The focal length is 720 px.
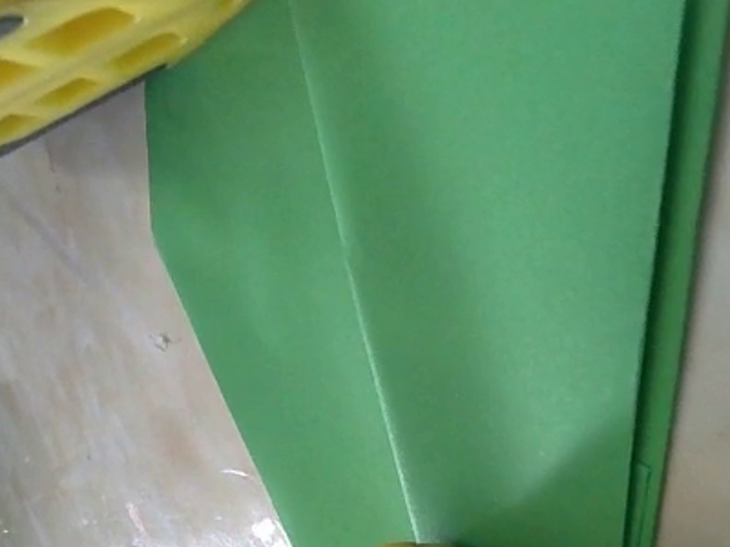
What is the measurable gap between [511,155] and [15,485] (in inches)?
10.13

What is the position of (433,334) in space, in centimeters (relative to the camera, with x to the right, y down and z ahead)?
(0.8, 0.7, 8.1)

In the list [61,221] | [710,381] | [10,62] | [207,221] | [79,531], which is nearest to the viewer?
[710,381]

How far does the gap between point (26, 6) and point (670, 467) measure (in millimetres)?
73

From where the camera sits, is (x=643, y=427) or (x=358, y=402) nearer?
(x=643, y=427)

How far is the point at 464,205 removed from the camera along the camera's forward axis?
7.4cm

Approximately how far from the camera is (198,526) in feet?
0.485

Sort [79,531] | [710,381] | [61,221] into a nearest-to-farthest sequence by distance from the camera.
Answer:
[710,381] < [61,221] < [79,531]

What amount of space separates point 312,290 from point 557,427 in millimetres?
40

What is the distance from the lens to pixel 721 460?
0.060 meters

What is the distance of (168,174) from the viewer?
0.123 meters

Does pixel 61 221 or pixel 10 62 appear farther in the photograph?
pixel 61 221

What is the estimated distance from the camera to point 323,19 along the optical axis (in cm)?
8.5

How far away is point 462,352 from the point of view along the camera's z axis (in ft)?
0.257

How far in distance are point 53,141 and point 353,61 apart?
111 mm

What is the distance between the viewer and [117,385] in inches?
6.58

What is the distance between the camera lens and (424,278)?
0.080 meters

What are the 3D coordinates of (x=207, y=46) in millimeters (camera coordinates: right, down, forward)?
(-22, -32, 105)

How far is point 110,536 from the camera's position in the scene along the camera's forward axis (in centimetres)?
19.3

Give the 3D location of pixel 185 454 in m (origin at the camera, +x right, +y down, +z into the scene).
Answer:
(-0.036, 0.037, 0.146)

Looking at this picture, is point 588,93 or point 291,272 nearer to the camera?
point 588,93

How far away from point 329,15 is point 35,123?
5.0 centimetres
